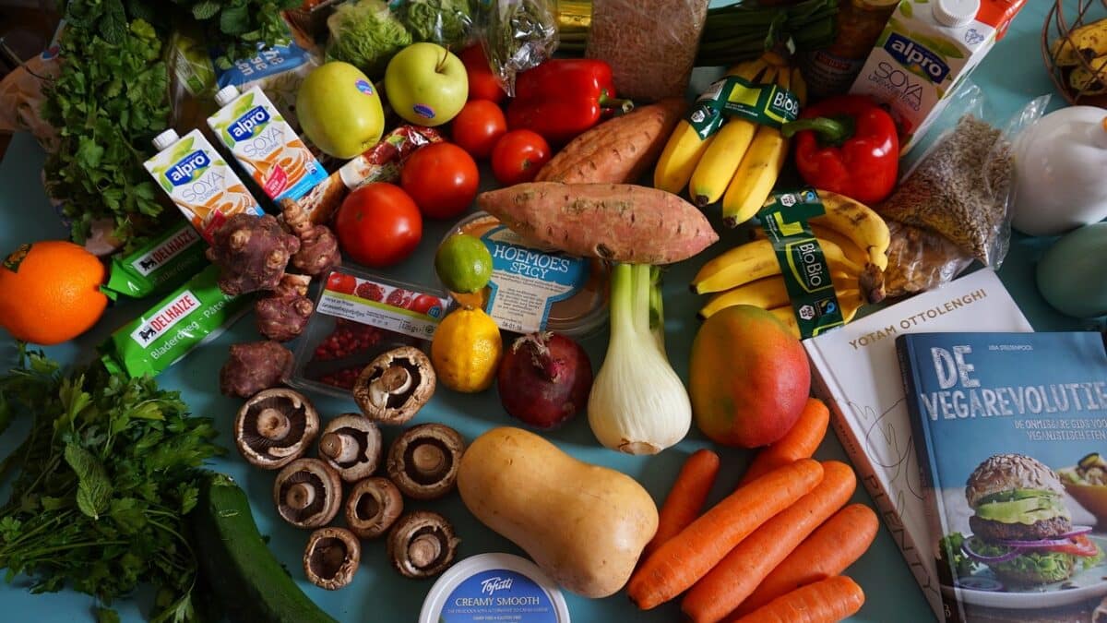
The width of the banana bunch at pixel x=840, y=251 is 4.7 inches.
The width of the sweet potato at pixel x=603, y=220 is 2.3 inches.
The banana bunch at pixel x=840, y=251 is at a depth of 25.5 inches.
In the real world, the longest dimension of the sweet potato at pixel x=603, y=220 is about 7.6 inches.
